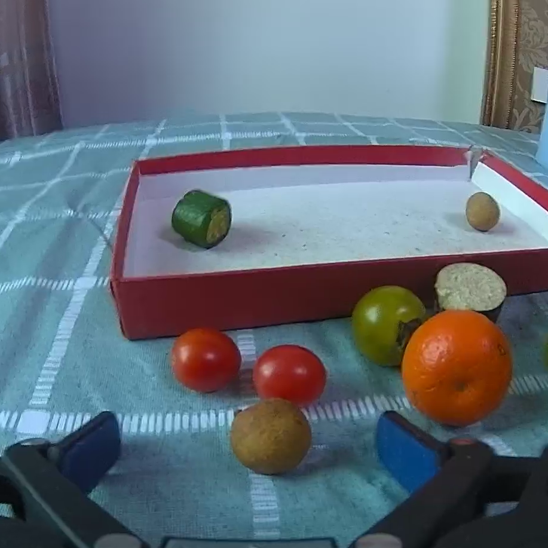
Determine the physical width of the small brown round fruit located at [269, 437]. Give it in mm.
26

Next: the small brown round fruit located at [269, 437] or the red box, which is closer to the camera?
small brown round fruit

